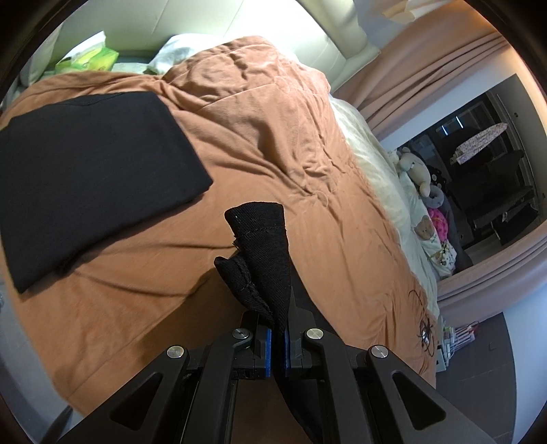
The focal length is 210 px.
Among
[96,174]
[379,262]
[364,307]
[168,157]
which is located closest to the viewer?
[96,174]

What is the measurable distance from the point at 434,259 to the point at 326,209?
1495 mm

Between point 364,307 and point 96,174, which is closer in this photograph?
point 96,174

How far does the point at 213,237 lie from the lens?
0.29 m

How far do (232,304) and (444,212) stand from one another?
1913 millimetres

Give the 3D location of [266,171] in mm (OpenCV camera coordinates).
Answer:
(-10, -135, 435)

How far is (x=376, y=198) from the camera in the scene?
0.84m

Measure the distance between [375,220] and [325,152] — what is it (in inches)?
13.09

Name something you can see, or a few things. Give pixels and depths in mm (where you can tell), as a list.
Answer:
- orange bedspread (259,143): 409 mm
- green pack (92,58)
- pants (262,252)

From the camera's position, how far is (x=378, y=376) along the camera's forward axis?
1.87 inches

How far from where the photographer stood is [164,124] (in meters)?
0.26

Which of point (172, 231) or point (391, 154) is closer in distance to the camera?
point (172, 231)

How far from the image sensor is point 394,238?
83.8 centimetres

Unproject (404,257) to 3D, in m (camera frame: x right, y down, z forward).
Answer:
(0.629, 0.101, 0.867)

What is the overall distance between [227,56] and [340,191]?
1.527 ft

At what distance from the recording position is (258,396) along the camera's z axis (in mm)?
215

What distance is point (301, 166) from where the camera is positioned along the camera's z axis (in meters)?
0.50

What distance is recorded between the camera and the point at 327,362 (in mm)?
57
